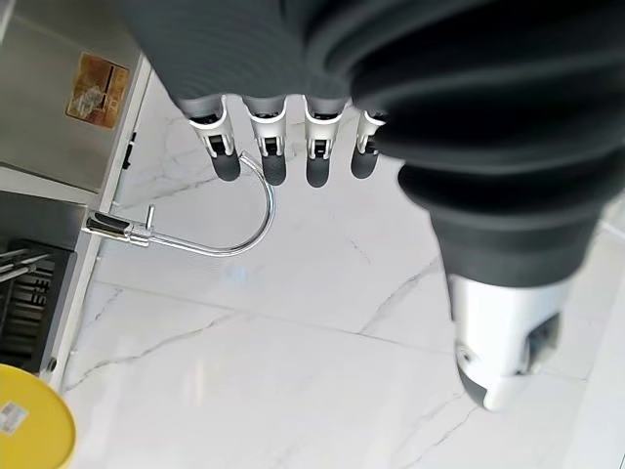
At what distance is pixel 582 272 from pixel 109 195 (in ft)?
4.615

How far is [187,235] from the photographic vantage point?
67.2cm

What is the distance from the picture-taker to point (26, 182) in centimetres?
29.0

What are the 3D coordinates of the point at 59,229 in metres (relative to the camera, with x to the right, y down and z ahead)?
(-0.399, -0.039, 0.465)

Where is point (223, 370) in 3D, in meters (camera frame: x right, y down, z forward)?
(-0.229, 0.279, 0.728)

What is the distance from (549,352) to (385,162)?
0.795m

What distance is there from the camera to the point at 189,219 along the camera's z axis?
2.195 feet

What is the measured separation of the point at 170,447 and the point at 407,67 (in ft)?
2.912

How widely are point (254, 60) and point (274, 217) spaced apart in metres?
0.671

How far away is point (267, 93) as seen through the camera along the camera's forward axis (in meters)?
0.089

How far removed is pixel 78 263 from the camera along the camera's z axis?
0.515m

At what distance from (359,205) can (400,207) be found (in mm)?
128

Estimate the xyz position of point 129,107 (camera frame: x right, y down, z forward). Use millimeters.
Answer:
(-366, -283, 585)

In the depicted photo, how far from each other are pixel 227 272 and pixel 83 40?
0.482 meters

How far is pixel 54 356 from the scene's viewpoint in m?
0.508

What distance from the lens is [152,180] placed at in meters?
0.636

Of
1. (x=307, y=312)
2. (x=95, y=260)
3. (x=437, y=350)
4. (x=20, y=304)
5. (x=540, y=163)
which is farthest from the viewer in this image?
(x=437, y=350)

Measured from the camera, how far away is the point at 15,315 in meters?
0.445

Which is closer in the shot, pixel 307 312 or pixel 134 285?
pixel 134 285

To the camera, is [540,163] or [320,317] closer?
[540,163]

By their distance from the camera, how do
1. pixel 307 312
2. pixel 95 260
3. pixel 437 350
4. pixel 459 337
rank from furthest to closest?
pixel 437 350
pixel 307 312
pixel 95 260
pixel 459 337

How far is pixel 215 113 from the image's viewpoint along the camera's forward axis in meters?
0.124

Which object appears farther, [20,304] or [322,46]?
[20,304]
